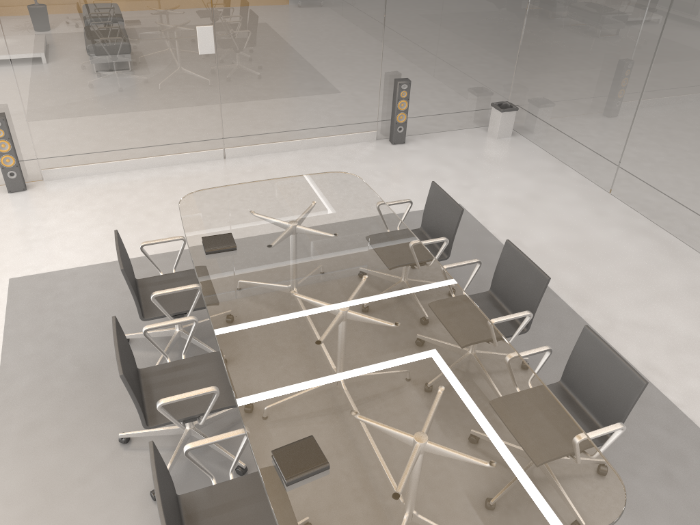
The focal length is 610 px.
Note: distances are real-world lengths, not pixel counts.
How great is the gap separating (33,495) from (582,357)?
2.84m

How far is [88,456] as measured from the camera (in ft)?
10.6

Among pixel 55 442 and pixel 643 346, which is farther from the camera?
pixel 643 346

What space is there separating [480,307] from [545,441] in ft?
4.23

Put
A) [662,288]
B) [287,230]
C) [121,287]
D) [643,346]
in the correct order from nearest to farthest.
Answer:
[287,230], [643,346], [121,287], [662,288]

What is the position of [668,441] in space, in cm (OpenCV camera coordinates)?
(182, 103, 347)

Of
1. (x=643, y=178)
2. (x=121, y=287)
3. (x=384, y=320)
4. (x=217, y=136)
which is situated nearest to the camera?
(x=384, y=320)

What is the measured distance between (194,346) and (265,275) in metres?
0.90

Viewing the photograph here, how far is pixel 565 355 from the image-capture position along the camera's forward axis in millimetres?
4024

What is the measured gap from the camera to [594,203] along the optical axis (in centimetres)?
581

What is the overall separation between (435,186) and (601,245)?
186 centimetres

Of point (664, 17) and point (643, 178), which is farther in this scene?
point (643, 178)

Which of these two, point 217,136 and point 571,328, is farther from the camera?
point 217,136

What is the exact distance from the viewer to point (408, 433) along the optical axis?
2.53 metres

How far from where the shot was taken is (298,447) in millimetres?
2415

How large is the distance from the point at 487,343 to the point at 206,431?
5.33 feet

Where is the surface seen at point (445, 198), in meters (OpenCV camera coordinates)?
(0.65, -0.44, 4.14)

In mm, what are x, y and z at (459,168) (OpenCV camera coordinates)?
(1143, -979, 6315)

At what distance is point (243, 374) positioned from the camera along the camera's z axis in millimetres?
2770

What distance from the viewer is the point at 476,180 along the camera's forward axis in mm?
6096

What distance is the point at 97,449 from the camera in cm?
326

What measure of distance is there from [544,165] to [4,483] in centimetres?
556

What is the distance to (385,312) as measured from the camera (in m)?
3.18
